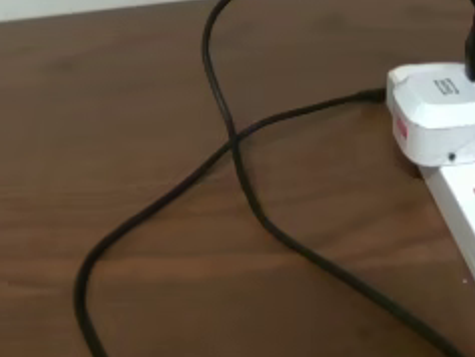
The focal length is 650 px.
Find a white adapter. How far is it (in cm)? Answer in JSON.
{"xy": [461, 117], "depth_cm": 31.9}
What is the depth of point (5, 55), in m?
0.567
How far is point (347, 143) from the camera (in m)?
0.399
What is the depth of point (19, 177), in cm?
41.4
